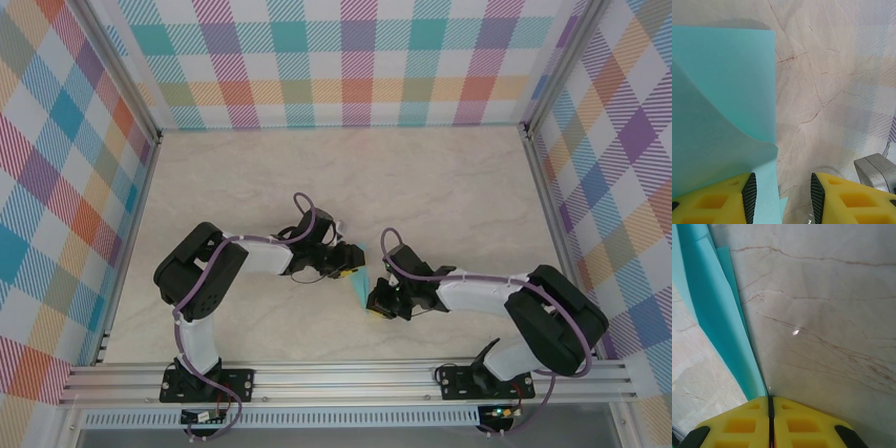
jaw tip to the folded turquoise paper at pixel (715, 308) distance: 5.5 centimetres
